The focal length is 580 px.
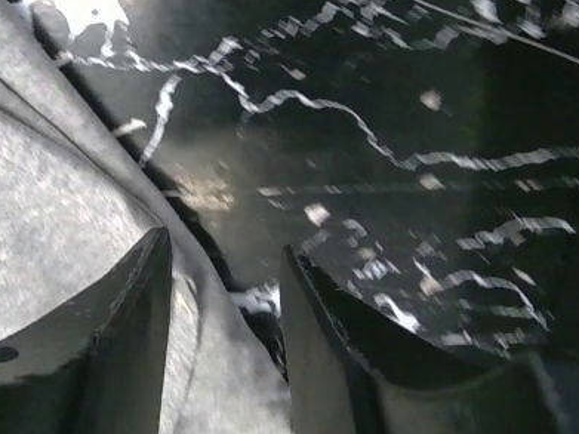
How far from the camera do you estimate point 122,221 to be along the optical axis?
0.541 feet

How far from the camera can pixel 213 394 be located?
19.6 cm

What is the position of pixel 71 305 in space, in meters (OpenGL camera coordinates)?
(-0.037, -0.015, -0.097)

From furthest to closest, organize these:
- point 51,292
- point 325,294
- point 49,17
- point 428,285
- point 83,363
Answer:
point 428,285 > point 51,292 > point 49,17 > point 325,294 > point 83,363

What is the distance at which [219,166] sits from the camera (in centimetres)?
17.6

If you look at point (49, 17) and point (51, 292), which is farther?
point (51, 292)

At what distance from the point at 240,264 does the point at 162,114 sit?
0.058 meters

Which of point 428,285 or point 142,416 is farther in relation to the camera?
point 428,285

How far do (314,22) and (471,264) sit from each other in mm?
98

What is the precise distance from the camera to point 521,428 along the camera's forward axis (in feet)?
0.124

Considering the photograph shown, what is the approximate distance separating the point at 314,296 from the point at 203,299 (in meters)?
0.087

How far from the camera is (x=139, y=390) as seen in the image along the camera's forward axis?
10.8cm

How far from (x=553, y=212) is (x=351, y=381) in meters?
0.149

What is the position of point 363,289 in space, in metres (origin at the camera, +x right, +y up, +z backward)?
(0.025, -0.025, -0.204)

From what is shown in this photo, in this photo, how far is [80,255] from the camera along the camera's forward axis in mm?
171

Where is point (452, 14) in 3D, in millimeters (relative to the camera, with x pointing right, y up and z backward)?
(44, 55, -159)

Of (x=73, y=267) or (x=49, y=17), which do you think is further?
(x=73, y=267)

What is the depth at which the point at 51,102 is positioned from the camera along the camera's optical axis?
5.94 inches

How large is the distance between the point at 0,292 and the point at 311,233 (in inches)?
3.86

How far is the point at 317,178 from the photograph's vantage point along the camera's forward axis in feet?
0.593

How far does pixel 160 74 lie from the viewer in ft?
0.523

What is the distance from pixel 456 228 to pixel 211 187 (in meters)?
0.081

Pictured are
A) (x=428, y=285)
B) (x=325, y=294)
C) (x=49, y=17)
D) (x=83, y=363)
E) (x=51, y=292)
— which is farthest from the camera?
(x=428, y=285)
